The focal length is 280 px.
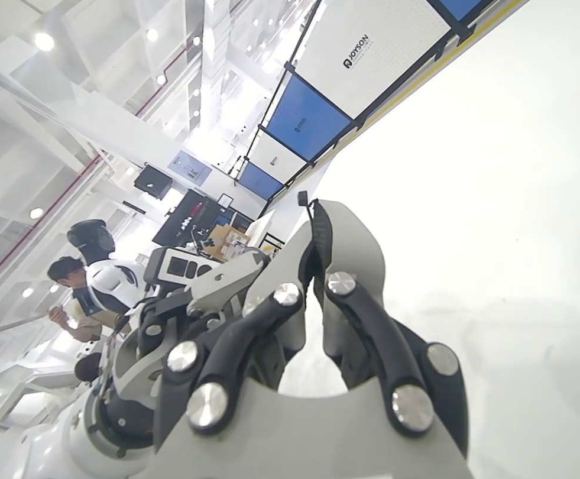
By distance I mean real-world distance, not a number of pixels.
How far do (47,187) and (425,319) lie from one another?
21.291ft

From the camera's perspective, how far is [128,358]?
0.197m

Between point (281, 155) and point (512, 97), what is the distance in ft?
13.628

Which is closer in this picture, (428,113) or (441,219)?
(441,219)

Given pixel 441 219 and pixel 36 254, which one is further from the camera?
pixel 36 254

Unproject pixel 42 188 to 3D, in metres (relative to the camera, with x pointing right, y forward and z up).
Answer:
(-4.137, 4.938, 0.902)

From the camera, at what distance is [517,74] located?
0.221 m

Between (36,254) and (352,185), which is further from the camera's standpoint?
(36,254)

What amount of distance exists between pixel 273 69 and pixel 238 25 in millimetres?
1009

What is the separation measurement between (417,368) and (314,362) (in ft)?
0.782

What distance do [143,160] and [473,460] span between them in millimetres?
5132

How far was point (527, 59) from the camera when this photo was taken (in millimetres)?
220

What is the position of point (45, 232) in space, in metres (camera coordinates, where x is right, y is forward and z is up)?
(-4.087, 4.973, 0.149)

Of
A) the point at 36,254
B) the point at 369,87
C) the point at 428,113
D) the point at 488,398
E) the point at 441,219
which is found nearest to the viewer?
the point at 488,398

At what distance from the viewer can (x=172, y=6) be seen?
440.8cm

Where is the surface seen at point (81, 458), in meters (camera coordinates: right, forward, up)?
(-0.143, 0.210, -0.151)

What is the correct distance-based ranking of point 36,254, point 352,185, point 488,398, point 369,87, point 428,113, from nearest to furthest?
point 488,398 → point 428,113 → point 352,185 → point 369,87 → point 36,254

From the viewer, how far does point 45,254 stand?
17.078ft

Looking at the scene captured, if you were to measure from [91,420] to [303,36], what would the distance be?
2957 mm

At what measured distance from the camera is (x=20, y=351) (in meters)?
5.316

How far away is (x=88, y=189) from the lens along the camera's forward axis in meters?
5.227

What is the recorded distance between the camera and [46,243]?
16.646 feet

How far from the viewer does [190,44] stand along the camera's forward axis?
16.914ft
